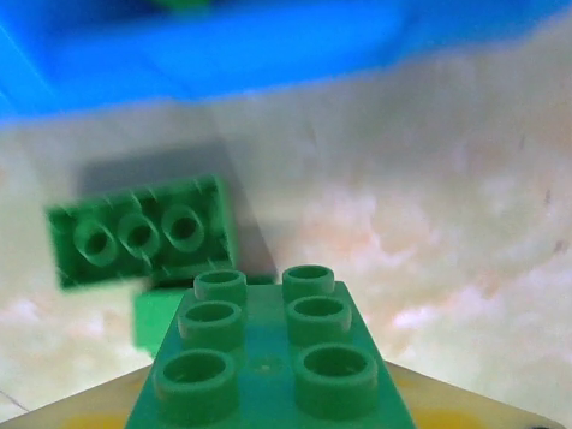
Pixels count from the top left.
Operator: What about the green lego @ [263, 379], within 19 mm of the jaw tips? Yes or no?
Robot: No
